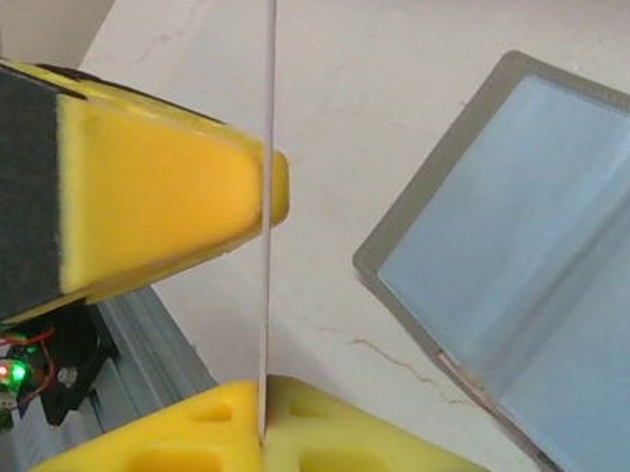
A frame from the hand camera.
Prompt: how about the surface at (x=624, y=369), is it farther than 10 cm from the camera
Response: yes

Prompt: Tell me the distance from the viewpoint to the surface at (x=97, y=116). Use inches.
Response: 4 in

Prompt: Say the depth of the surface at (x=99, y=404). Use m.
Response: 0.37 m

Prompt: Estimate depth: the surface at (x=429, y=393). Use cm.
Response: 22 cm

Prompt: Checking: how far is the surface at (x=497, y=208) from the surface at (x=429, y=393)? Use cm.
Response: 7 cm

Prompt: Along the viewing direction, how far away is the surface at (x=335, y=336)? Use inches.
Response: 10 in

